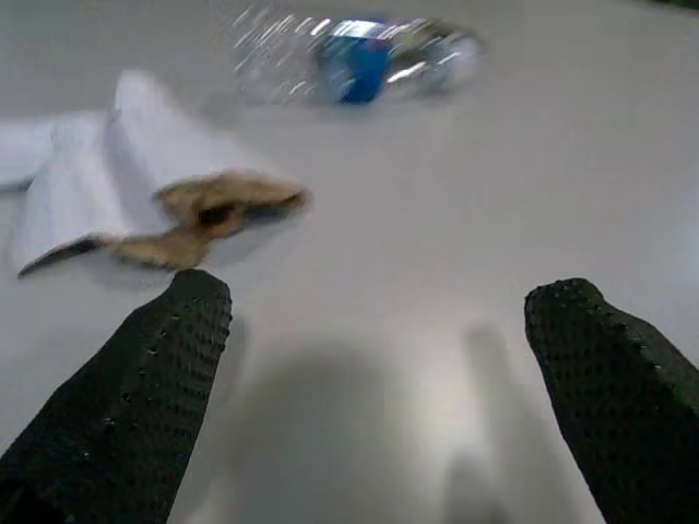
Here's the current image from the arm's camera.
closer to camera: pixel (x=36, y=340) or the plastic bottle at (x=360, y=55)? Pixel (x=36, y=340).
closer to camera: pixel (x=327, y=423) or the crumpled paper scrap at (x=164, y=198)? Pixel (x=327, y=423).
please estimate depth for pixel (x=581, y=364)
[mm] 80 mm.
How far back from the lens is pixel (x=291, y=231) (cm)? 16.4 cm.
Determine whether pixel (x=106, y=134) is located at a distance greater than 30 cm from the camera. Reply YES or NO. NO.
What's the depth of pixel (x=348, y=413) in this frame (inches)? 4.6 in.
